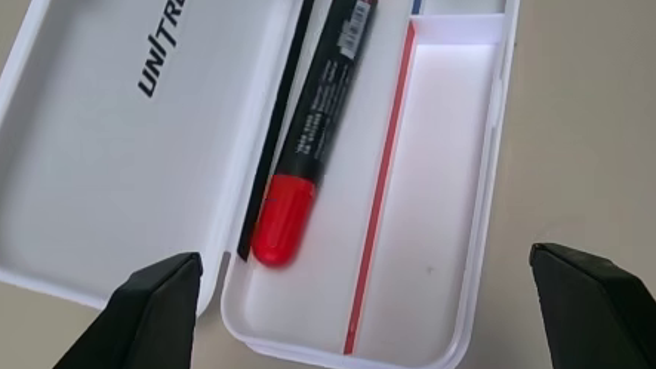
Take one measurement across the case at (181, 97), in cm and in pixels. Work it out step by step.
Real size ≈ 16.5 cm
Endpoints: (4, 72), (498, 143)
Size in the image = √((498 - 4)² + (143 - 72)²) = 499 px
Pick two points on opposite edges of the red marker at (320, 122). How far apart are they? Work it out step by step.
Real size ≈ 1.7 cm
Endpoints: (294, 114), (335, 127)
Size in the image = √((335 - 294)² + (127 - 114)²) = 43 px
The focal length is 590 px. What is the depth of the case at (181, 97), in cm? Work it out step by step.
Depth = focal length × real size / size in the image = 590 × 16.5 / 499 = 19.5 cm
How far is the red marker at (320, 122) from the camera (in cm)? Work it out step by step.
Depth = focal length × real size / size in the image = 590 × 1.7 / 43 = 23.3 cm
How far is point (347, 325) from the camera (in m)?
0.214
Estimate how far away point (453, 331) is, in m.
0.204
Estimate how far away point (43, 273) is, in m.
0.170
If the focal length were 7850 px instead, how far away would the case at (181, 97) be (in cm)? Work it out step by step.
Depth = focal length × real size / size in the image = 7850 × 16.5 / 499 = 259.6 cm
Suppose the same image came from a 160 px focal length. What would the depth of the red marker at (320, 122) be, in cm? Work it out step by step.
Depth = focal length × real size / size in the image = 160 × 1.7 / 43 = 6.3 cm
